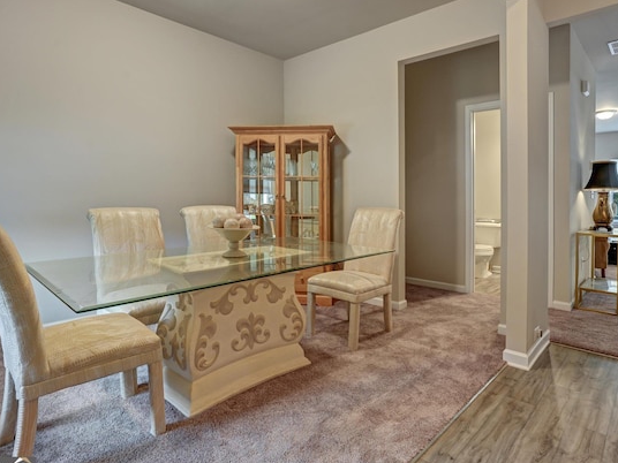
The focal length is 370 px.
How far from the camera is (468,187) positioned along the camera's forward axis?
4055mm

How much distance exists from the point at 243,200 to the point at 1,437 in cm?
262

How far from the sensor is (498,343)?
2609 mm

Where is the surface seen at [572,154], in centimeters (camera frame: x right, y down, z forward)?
(253, -74, 339)

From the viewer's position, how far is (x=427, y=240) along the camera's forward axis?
175 inches

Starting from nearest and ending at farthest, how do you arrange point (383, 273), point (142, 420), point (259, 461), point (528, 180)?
point (259, 461) → point (142, 420) → point (528, 180) → point (383, 273)

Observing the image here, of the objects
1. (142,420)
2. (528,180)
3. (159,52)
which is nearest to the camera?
(142,420)

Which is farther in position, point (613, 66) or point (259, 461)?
point (613, 66)

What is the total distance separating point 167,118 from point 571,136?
3.81 meters

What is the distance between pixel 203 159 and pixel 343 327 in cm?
220

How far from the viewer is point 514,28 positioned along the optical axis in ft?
7.20

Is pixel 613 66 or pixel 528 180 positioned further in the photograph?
pixel 613 66

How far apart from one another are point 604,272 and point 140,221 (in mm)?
5514

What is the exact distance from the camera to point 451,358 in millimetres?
2389

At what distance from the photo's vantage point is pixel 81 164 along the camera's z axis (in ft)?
10.1

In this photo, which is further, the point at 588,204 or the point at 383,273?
the point at 588,204

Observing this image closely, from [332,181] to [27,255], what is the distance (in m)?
2.75

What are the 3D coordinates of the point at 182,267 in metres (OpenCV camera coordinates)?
(-0.66, 0.19, 1.99)

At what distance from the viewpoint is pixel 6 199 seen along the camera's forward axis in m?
2.77

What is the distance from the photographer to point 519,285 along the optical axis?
223cm

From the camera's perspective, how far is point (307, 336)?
9.39 ft

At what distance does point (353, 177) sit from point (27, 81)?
9.15 feet

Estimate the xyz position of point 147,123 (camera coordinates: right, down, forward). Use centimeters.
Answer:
(-146, -98, 344)
